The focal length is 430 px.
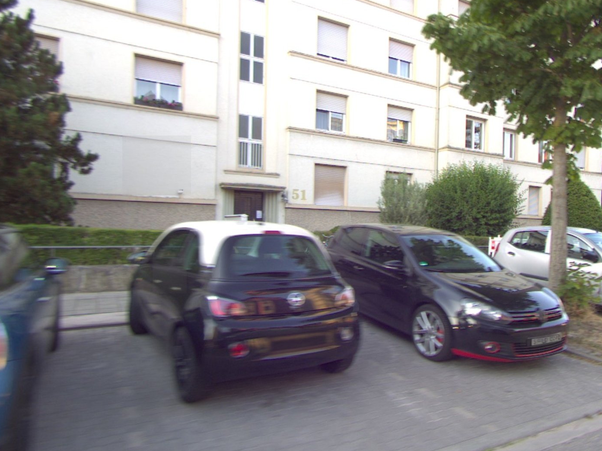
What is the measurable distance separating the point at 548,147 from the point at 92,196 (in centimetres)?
1336

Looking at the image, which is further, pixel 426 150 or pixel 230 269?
pixel 426 150

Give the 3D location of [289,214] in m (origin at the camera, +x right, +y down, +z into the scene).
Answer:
(-0.43, -0.44, 17.59)

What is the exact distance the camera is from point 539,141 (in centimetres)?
656

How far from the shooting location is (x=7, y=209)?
10178 millimetres

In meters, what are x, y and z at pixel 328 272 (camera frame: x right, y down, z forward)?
(0.27, 0.44, 4.08)

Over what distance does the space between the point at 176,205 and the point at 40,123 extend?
6.28m

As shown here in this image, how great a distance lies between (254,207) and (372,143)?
243 inches

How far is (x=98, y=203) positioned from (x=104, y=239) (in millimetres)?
6835

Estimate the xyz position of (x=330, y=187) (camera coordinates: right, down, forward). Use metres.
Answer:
(1.34, -1.60, 18.64)

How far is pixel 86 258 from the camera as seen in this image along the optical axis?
8.36 m

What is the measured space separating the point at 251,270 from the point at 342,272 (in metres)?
0.88

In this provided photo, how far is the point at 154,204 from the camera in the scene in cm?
1533

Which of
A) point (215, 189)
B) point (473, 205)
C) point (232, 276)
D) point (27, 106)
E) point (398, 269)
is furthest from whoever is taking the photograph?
point (215, 189)

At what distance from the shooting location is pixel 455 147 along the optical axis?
2057 cm

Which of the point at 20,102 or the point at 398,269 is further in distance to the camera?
the point at 20,102

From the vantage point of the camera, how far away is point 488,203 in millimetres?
14513

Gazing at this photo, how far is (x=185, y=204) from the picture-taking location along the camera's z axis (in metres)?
15.8

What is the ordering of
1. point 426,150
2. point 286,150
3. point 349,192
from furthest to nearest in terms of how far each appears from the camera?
point 426,150 > point 349,192 > point 286,150

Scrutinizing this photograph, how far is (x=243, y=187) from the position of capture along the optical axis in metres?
17.3

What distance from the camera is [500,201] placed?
14749 mm

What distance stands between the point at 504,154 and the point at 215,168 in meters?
16.7

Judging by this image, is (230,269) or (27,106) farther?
(27,106)
